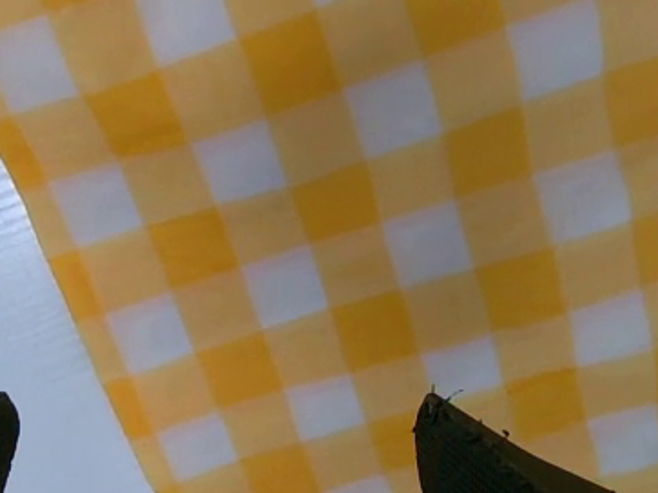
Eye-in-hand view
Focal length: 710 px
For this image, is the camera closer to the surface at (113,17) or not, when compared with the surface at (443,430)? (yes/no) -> No
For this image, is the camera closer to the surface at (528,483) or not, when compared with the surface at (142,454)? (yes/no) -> Yes
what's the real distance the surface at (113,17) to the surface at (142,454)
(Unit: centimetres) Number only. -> 15.7
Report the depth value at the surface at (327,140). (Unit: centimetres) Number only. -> 24.2
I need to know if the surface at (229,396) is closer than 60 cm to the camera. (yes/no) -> Yes
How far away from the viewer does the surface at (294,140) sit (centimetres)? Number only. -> 24.0
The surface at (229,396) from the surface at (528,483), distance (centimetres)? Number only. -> 18.0
